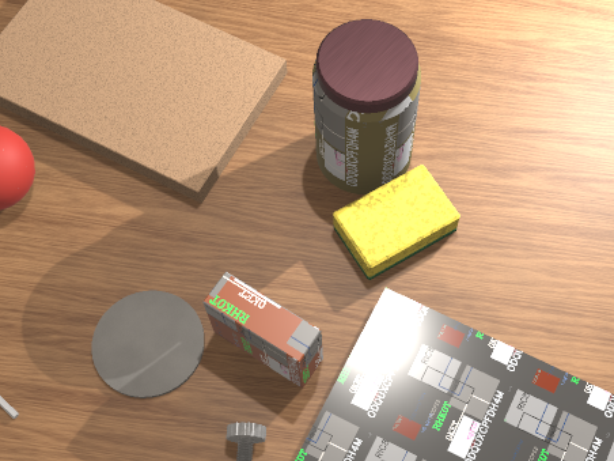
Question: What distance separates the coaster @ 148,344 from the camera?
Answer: 761 millimetres, roughly.

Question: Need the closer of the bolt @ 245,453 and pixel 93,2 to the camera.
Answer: The closer one is the bolt @ 245,453.

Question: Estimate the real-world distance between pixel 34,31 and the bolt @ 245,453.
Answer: I get 416 millimetres.

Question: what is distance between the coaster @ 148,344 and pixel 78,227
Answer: ~121 millimetres

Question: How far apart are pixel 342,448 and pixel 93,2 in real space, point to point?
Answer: It's about 452 millimetres.

